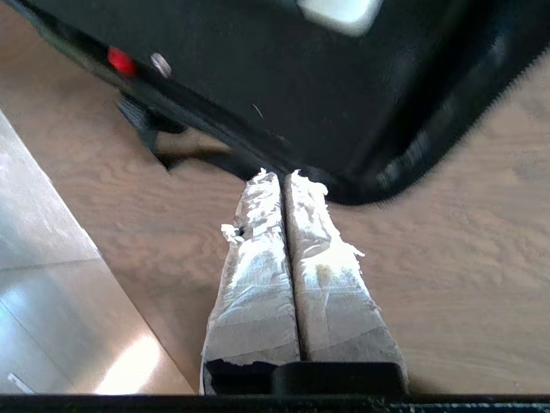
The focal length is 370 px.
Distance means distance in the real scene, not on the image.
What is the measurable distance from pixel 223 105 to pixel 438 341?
0.379 meters

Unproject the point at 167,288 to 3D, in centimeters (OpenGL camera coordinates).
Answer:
(-18.1, -13.8, -61.1)

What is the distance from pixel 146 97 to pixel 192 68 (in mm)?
57

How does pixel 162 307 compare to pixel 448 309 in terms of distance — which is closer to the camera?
pixel 448 309

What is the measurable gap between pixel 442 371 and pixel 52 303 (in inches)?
32.58

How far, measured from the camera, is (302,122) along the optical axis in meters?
0.202

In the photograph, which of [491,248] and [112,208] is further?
[112,208]

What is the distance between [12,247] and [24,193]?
22.5cm

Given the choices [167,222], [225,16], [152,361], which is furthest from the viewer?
[152,361]

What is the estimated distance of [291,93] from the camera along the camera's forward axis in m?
0.195

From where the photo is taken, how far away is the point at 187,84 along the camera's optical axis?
219mm

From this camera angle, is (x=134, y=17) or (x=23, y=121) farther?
(x=23, y=121)

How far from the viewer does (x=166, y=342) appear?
28.18 inches

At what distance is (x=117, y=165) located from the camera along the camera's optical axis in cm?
50.3

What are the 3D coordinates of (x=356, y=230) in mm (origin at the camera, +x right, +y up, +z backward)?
(86, -26, -405)

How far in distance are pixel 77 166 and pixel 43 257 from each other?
0.315 meters

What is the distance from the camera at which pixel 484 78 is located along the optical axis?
0.510 feet

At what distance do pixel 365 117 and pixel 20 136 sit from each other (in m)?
0.585

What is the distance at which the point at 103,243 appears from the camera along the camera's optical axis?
617 mm

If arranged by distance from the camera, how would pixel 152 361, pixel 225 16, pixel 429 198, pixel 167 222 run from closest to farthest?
pixel 225 16
pixel 429 198
pixel 167 222
pixel 152 361

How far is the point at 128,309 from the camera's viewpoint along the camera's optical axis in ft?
2.294

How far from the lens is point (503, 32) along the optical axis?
0.143 metres

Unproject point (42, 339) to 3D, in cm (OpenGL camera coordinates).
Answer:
(-67.3, -38.6, -101.8)
